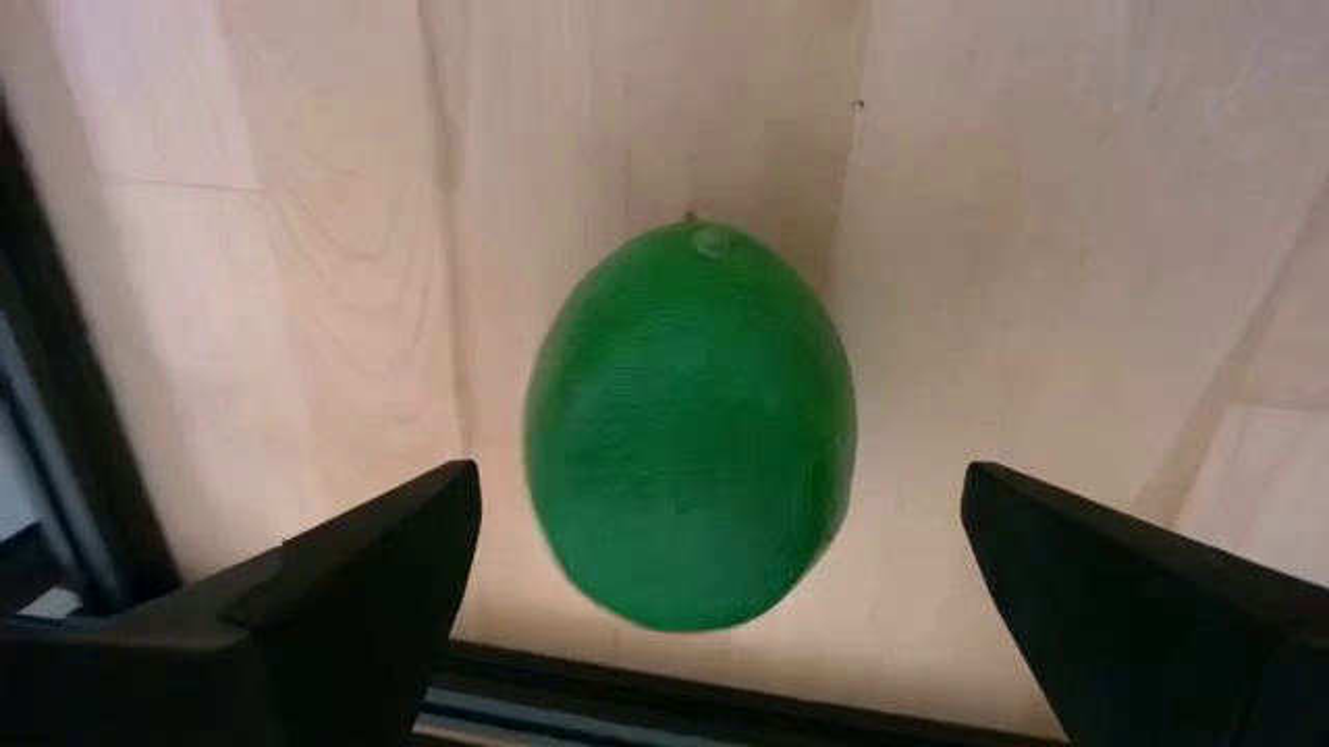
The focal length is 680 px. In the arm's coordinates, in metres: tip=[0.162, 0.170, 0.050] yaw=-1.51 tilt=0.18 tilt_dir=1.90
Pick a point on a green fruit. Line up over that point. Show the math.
Green fruit: at (690, 397)
Where the gripper would land: (732, 493)
Offset right in the image ≈ -0.007 m
Offset up in the image ≈ 0.015 m
Image right, in the arm's axes = (cos(yaw), sin(yaw)) = (cos(-1.51), sin(-1.51)) = (0.061, -0.998)
Image up, in the arm's axes = (-sin(yaw), cos(yaw)) = (0.998, 0.061)
Move = offset right × image right + offset up × image up = -0.007 × (0.061, -0.998) + 0.015 × (0.998, 0.061) = (0.015, 0.008) m
Goal = tip + move = (0.162, 0.170) + (0.015, 0.008) = (0.177, 0.178) m
Length of the move = √(0.015² + 0.008²) = 0.017 m
Lined up to begin with (within 0.02 m)? 0.017 < 0.02, so yes
